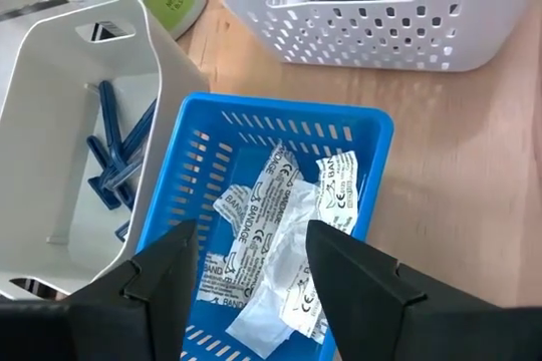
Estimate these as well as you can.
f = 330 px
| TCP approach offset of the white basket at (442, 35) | 5.7 cm |
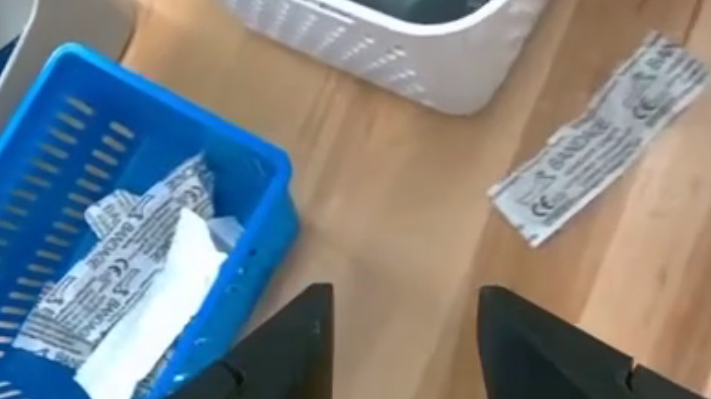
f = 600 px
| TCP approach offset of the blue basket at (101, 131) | 15.5 cm |
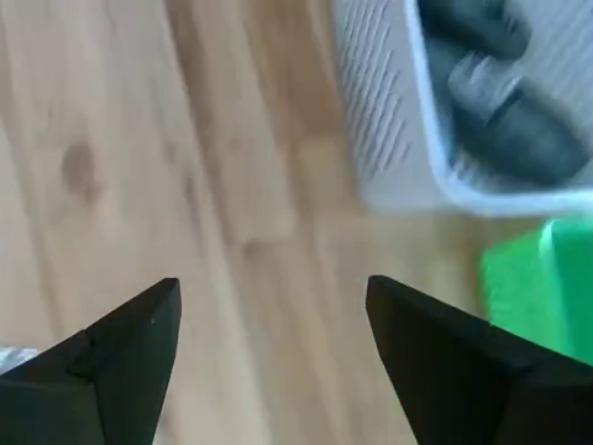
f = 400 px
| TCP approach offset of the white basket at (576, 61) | 15.7 cm |
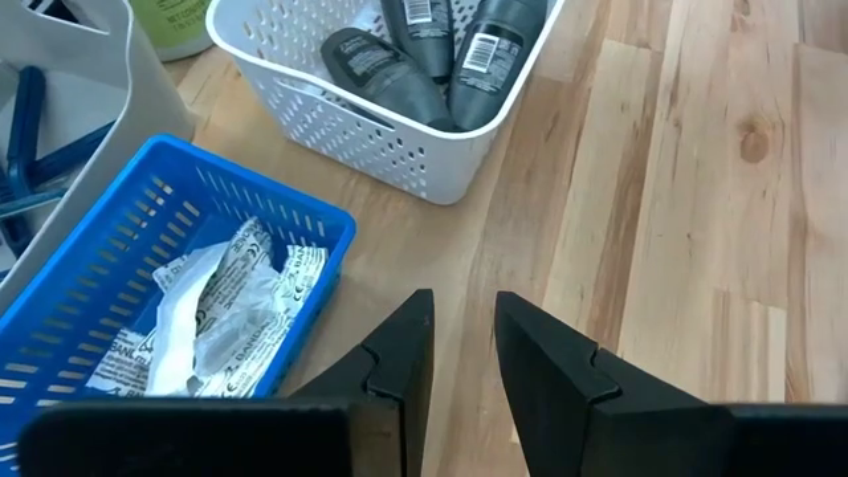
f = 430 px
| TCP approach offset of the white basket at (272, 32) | 16.5 cm |
